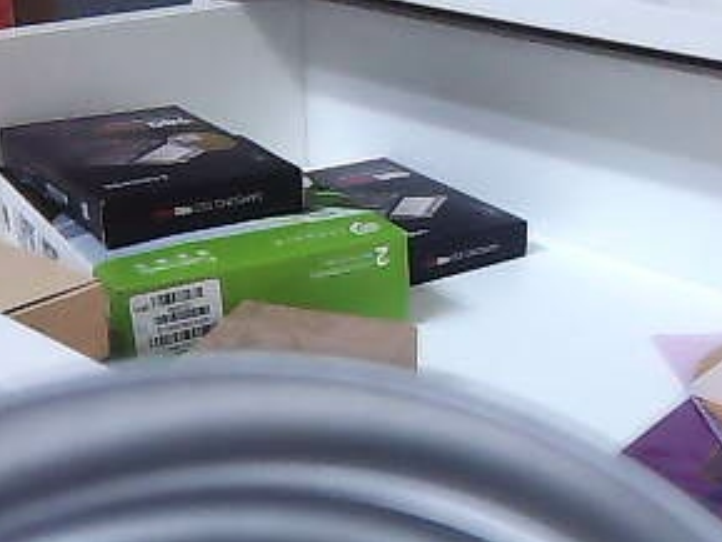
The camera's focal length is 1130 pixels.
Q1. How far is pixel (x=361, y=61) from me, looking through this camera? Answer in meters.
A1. 0.731

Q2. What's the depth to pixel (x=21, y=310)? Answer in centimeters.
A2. 42.0

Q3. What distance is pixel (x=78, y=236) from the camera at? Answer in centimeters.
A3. 52.5

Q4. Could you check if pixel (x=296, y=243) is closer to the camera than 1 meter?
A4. yes

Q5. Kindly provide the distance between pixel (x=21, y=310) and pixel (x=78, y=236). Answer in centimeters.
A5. 10.9

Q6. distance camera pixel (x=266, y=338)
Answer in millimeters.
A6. 471

